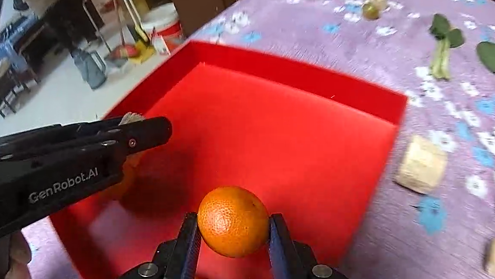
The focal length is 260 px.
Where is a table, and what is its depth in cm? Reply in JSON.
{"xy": [363, 61], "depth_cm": 23.6}
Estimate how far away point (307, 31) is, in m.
0.295
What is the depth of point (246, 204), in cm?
11.0
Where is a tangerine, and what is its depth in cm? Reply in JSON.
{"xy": [232, 220], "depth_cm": 10.5}
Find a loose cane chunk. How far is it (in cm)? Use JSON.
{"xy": [421, 165], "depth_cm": 13.3}
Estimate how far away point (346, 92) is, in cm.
19.7
